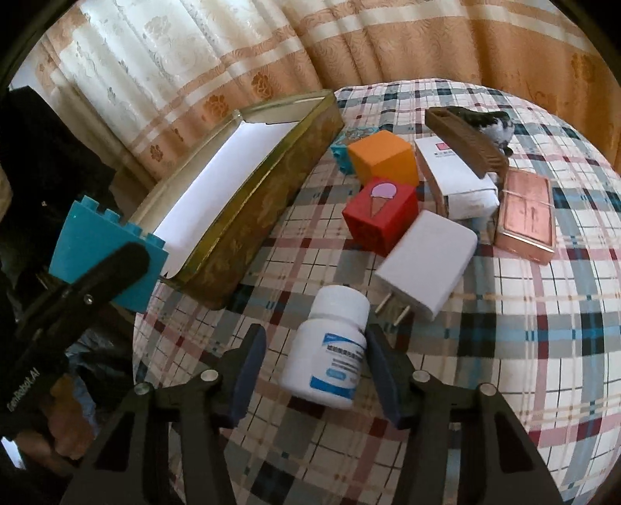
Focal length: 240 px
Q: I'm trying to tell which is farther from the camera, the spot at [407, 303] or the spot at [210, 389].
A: The spot at [407, 303].
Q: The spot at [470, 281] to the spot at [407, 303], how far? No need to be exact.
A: Roughly 43mm.
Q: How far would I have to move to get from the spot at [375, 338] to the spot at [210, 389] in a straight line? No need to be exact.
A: Roughly 71mm.
